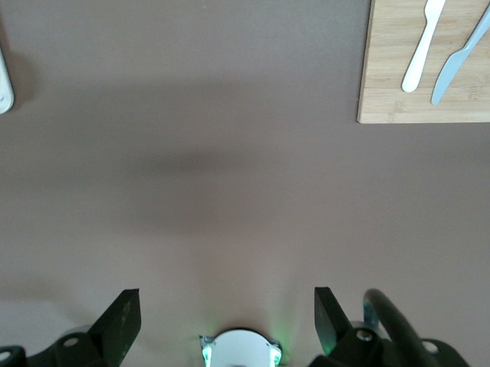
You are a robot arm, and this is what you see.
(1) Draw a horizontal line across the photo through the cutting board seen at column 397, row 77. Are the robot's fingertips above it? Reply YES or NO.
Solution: NO.
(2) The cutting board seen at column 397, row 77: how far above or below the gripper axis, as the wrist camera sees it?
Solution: A correction of 18.8 cm up.
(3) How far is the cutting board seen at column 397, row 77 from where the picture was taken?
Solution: It's 44.2 cm away.
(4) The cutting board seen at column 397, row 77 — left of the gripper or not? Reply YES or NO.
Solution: NO.
